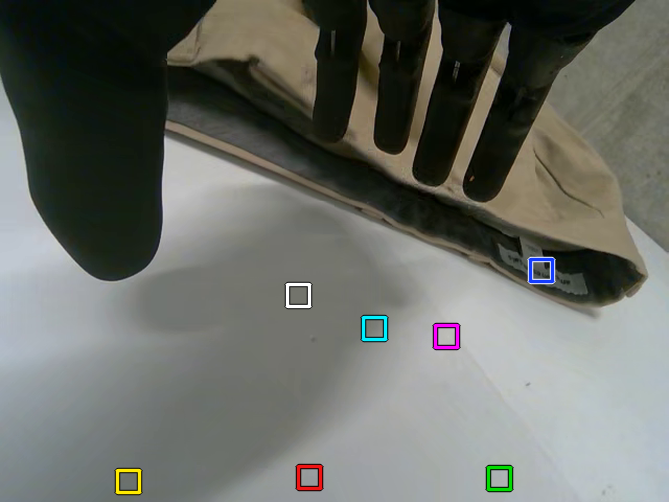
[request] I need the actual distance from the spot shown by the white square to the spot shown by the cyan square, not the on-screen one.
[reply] 1.4 in
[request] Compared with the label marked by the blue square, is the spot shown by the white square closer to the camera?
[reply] Yes
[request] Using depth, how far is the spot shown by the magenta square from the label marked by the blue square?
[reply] 4.8 in
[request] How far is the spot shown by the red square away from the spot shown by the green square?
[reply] 3.0 in
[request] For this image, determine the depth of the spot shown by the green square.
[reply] 5.9 in
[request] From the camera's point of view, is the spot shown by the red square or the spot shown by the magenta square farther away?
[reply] The spot shown by the magenta square
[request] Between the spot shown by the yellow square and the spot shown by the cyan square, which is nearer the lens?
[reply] The spot shown by the yellow square
